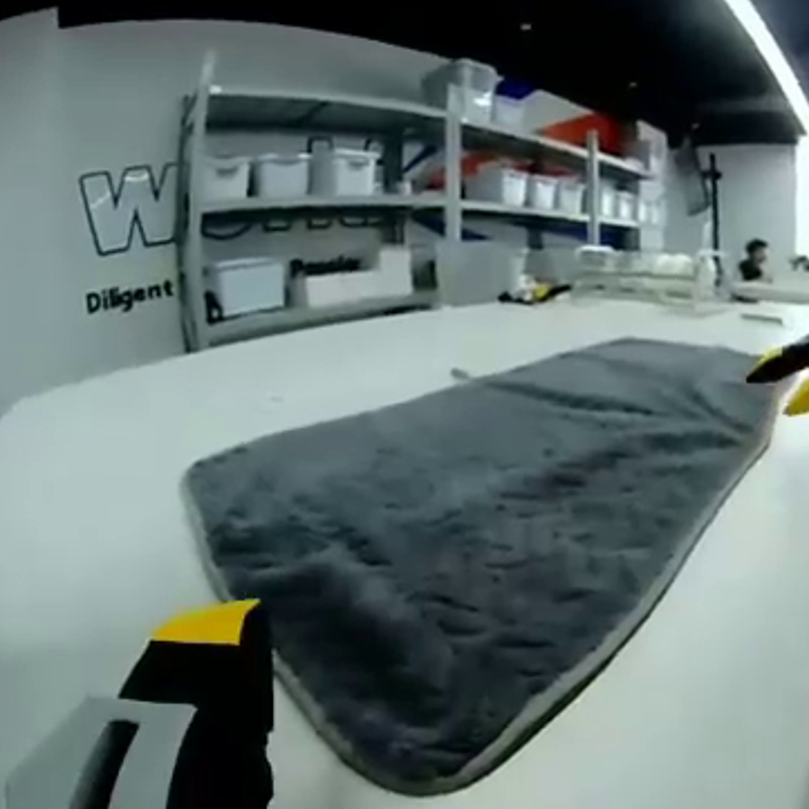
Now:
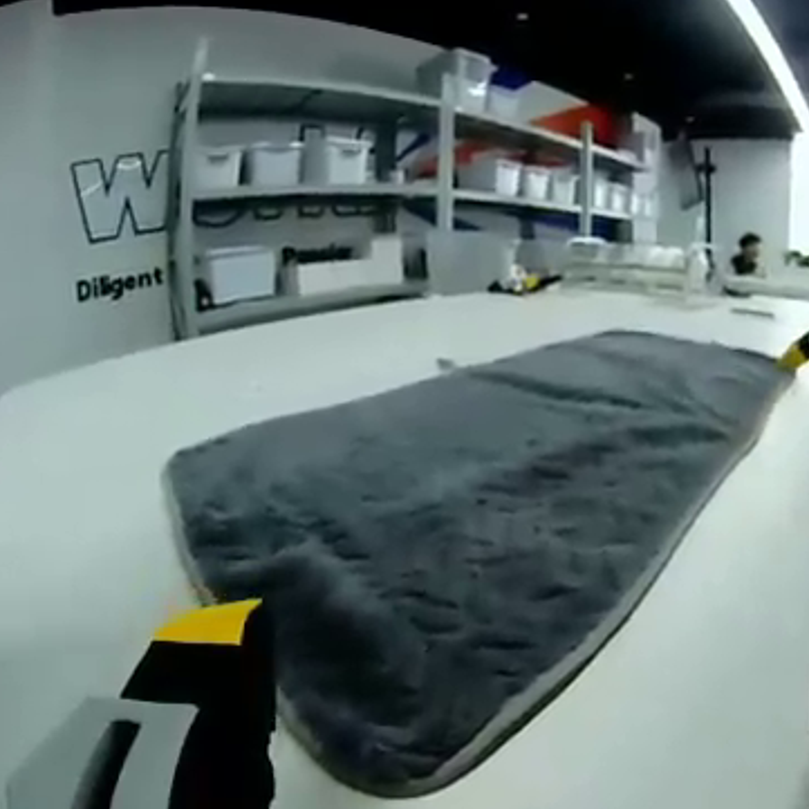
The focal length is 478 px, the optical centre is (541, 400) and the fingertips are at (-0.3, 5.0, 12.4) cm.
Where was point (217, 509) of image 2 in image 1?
[239, 517]
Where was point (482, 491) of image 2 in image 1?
[503, 498]
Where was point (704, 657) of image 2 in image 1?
[720, 655]
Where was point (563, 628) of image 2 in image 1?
[583, 630]
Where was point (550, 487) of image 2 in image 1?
[566, 493]
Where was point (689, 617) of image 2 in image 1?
[704, 618]
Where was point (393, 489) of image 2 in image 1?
[415, 497]
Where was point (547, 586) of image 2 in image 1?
[567, 589]
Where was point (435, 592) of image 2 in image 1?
[458, 597]
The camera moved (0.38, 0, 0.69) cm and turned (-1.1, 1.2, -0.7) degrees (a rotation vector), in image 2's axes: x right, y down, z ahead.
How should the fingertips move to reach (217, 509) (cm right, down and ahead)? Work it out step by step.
Match in image 1: (239, 517)
Lens distortion: too large to triangulate
Depth ≈ 23.4 cm
Right of the camera ≈ -19.6 cm
Down from the camera ≈ 6.6 cm
Offset = (right, down, depth) − fingertips = (-19.6, 6.6, 23.4) − (-0.3, 5.0, 12.4) = (-19.3, 1.6, 11.0) cm
Is that point where the fingertips would close? no
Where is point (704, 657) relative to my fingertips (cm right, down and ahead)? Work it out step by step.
Match in image 1: (720, 655)
Lens distortion: too large to triangulate
Depth ≈ 16.0 cm
Right of the camera ≈ 6.4 cm
Down from the camera ≈ 10.1 cm
Offset = (right, down, depth) − fingertips = (6.4, 10.1, 16.0) − (-0.3, 5.0, 12.4) = (6.7, 5.1, 3.6) cm
Is that point where the fingertips would close? no
